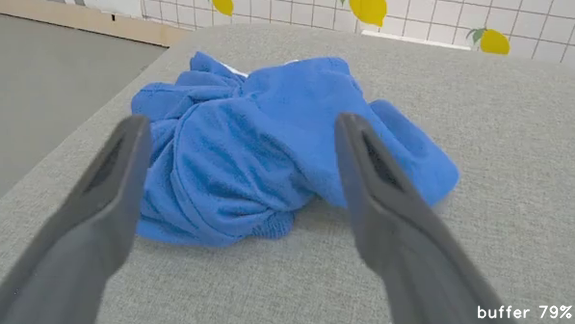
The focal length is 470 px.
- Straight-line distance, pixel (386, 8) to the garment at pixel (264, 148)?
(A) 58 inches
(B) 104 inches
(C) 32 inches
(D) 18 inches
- C
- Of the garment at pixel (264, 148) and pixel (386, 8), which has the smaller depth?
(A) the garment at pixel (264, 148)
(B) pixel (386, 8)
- A
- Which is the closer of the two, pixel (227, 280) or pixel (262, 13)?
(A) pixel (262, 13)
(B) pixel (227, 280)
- B
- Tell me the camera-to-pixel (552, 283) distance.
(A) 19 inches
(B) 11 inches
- B
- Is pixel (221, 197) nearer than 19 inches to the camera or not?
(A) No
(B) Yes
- B
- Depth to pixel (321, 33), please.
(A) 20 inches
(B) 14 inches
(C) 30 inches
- A
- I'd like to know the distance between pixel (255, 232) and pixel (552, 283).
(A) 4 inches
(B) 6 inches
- B
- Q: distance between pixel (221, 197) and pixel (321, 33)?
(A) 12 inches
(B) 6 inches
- A
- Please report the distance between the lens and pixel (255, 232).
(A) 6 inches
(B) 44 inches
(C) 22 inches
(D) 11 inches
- D
